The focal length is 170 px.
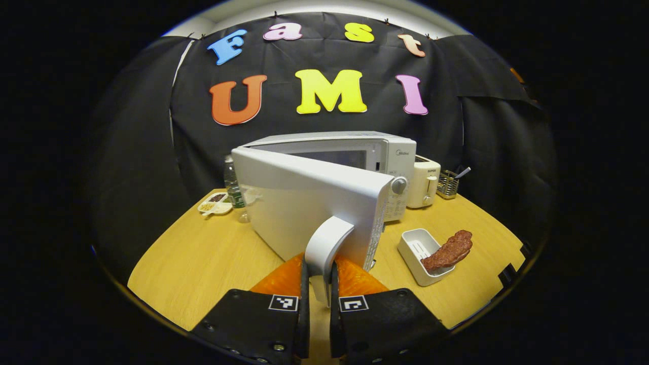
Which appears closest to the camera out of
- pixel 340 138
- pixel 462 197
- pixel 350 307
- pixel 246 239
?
pixel 350 307

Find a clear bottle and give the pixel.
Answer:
(233,185)

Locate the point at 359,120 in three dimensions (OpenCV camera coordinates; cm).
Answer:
(17.1, -35.1, 70.1)

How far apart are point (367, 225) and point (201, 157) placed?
0.848 meters

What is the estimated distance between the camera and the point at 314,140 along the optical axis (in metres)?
0.306

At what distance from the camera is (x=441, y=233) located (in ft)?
1.063

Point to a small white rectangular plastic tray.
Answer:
(413,251)

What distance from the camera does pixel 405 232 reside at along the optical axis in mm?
292

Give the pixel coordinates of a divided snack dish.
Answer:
(214, 200)

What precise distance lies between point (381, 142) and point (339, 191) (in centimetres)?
25.3

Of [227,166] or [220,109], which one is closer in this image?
[227,166]

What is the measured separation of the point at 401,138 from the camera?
0.319 meters

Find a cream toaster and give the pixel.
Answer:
(423, 182)

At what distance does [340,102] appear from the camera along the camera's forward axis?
2.191 ft

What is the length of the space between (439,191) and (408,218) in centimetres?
24.1

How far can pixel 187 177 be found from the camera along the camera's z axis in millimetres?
636

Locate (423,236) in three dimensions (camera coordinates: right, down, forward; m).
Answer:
(0.216, 0.126, 0.286)

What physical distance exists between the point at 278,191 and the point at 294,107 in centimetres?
62.9

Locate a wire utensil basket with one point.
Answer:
(447, 183)

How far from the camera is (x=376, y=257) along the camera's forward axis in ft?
0.925

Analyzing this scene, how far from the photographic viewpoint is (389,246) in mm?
311

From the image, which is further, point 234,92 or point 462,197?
point 234,92
